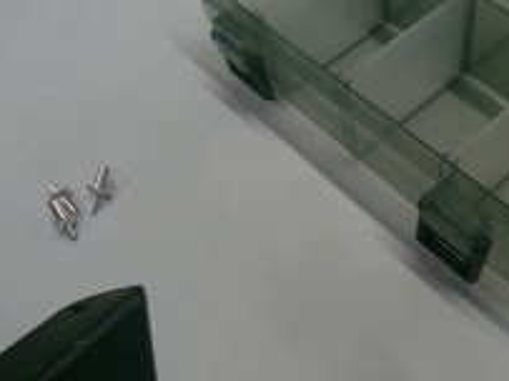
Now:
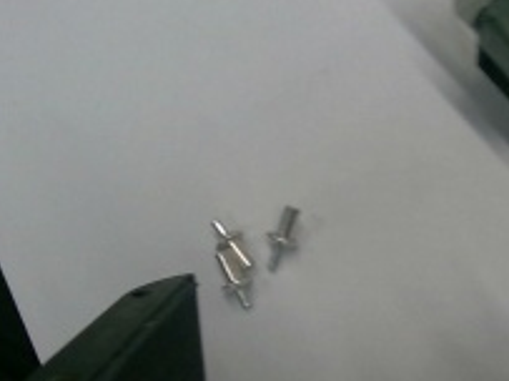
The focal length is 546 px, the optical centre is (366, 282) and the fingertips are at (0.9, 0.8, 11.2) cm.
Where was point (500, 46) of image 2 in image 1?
[227, 50]
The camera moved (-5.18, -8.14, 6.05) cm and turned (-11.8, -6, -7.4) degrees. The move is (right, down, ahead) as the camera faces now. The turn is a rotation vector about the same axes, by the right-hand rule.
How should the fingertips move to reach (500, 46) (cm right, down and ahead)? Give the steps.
In image 1: (227, 50)
Lens distortion: small
With the camera's turn undone = (227, 50) rotated by (11.8, 6, 7.4) degrees = (315, -106)
Disparity in x = 315 - 500 = -185 px
Pixels from centre = 315 - 366 = -51 px
Depth = (focal length * move right - pixels from centre * move ahead) / disparity = (546 * (-5.18) - (-51) * 6.05) / (-185) = (-2828.28 - (-308.55)) / (-185) = -2519.73 / (-185) = 13.6 cm
Right of the camera = (x - centre x) * depth / focal length = (500 - 366) * 13.6 / 546 = 3.3 cm
Down from the camera = (y - centre y) * depth / focal length = (46 - 282) * 13.6 / 546 = -5.9 cm
Offset = (right, down, depth) - fingertips = (3.3, -5.9, 13.6) - (0.9, 0.8, 11.2) = (2.4, -6.7, 2.4) cm
Would the fingertips close on that exact spot? no
